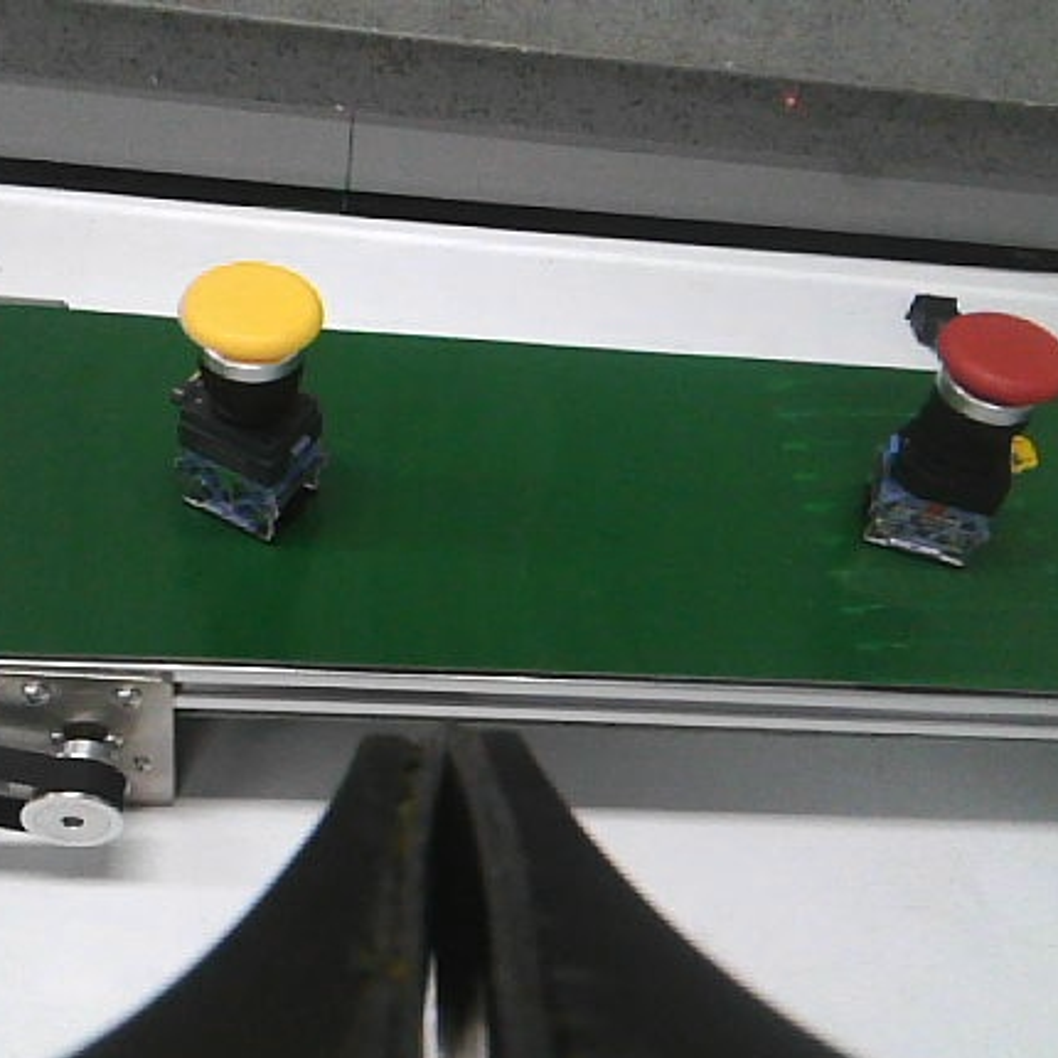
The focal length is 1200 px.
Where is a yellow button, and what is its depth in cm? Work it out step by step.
Position in the image: (254, 313)
Endpoints: (180, 312), (323, 312)
Size in the image = 323 - 180 = 143 px
Real size ≈ 3.8 cm
Distance = focal length * real size / size in the image = 1200 * 3.8 / 143 = 31.9 cm
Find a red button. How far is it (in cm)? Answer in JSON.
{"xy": [1005, 357], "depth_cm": 35.2}
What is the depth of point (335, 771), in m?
0.391
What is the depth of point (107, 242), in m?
0.560
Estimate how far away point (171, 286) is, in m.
0.545
